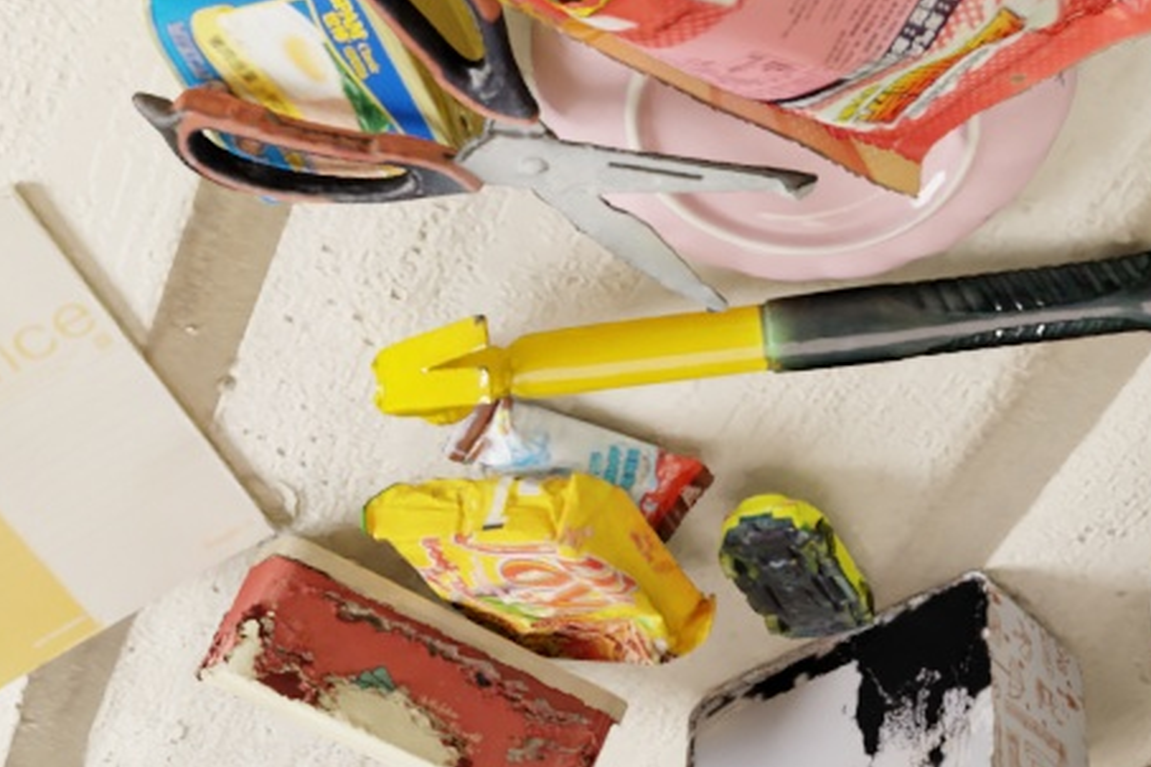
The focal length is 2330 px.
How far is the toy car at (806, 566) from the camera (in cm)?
99.5
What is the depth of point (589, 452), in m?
0.943
